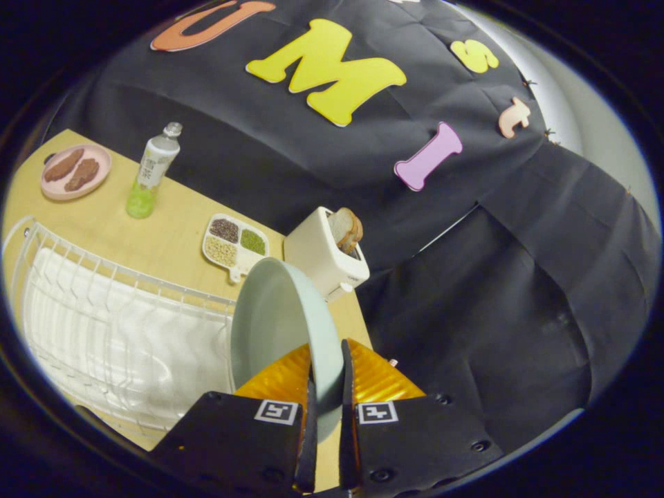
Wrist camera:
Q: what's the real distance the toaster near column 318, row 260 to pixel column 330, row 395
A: Approximately 0.406 meters.
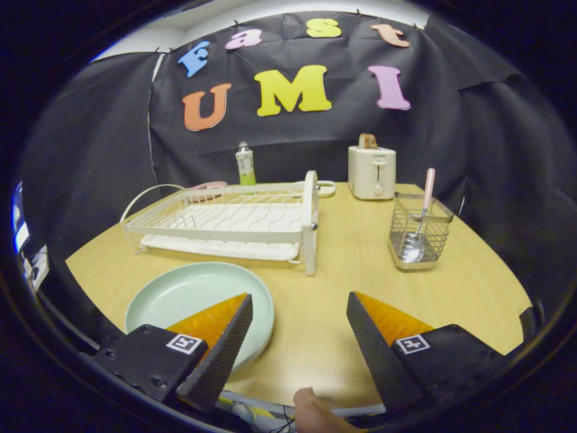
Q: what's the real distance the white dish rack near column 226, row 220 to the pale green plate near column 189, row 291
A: Approximately 0.254 meters.
